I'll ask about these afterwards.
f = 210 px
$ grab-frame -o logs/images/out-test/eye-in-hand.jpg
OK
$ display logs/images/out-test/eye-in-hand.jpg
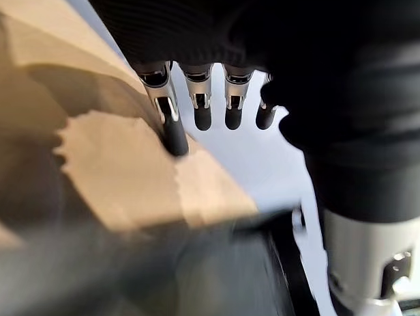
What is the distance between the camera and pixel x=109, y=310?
7.9 cm
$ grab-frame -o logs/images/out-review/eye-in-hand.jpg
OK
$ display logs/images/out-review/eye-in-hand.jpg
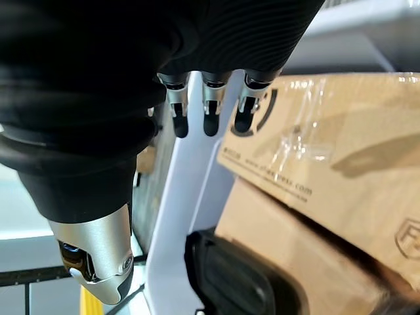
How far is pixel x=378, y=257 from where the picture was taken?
17.8 cm
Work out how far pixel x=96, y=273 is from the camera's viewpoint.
8.0 cm
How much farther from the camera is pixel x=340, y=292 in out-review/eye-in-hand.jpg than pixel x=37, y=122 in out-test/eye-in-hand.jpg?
12.7 cm
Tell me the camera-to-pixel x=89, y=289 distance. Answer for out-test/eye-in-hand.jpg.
7.8 cm
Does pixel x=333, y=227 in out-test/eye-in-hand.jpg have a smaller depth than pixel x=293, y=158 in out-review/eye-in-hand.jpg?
yes
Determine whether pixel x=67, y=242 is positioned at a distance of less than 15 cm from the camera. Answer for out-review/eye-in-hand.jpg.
yes
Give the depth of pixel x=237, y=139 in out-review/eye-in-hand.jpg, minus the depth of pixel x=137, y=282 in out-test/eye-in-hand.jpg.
25.5 cm
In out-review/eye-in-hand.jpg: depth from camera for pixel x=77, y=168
5.4 cm
